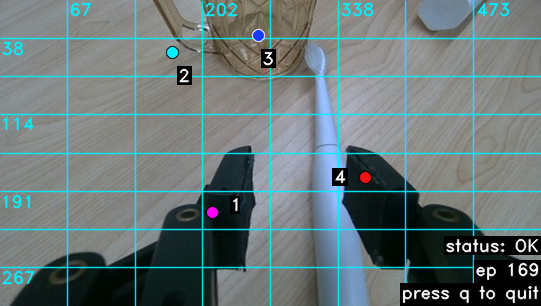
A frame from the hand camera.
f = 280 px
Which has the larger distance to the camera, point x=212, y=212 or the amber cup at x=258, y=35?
amber cup at x=258, y=35
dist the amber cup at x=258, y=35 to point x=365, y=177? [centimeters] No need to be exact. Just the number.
12
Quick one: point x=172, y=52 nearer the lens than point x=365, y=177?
no
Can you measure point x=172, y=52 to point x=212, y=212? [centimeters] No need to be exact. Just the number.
18
